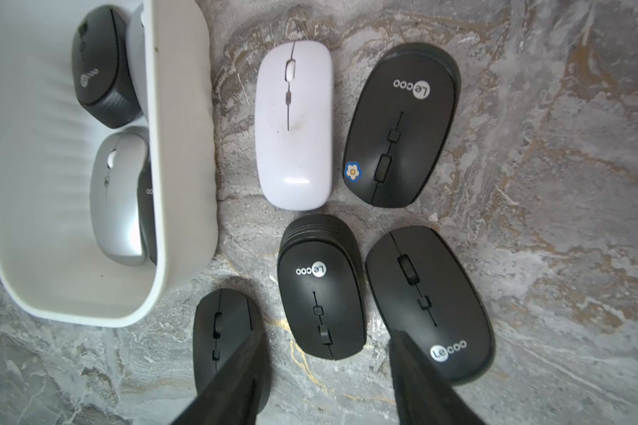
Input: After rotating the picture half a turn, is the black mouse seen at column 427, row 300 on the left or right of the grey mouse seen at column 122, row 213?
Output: left
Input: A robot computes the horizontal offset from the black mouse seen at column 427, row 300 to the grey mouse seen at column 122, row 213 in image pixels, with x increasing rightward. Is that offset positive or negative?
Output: negative
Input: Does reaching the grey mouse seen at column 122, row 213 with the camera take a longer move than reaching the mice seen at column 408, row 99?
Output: yes
